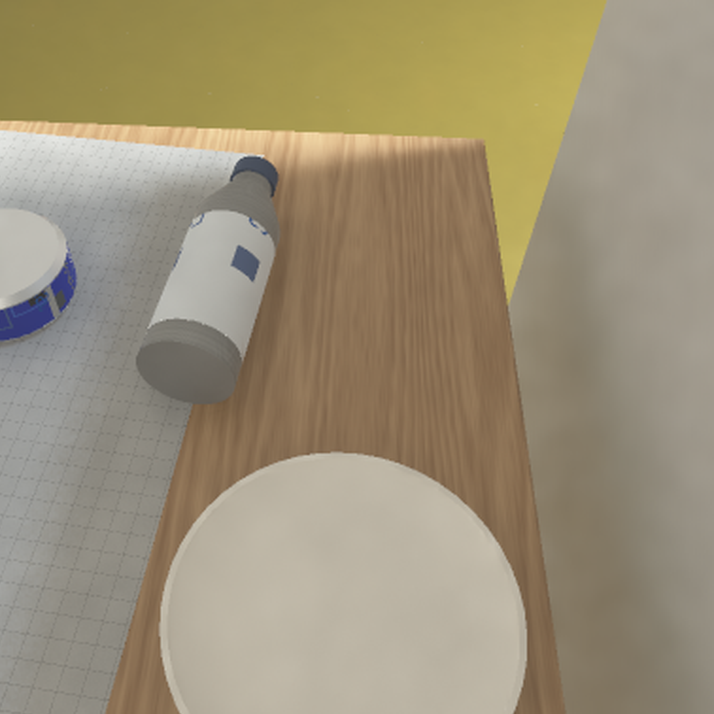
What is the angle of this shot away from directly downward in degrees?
Around 38 deg.
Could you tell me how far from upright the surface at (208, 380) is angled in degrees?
Around 0 deg.
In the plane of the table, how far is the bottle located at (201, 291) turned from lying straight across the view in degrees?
Around 82 deg.
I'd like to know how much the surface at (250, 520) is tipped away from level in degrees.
Around 15 deg.
